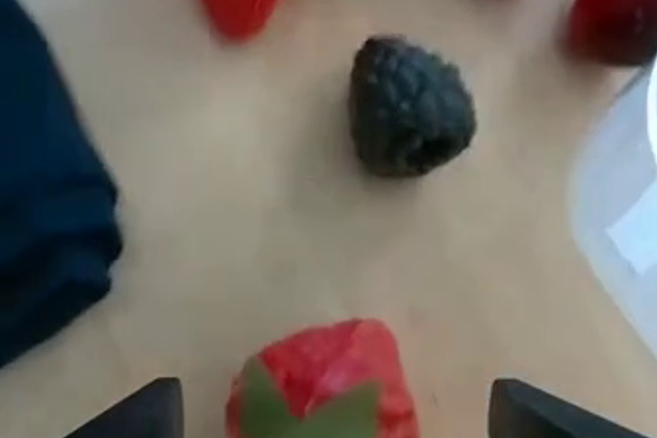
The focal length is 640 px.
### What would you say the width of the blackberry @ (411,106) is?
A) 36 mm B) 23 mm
B

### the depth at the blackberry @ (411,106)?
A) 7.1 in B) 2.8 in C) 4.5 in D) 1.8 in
C

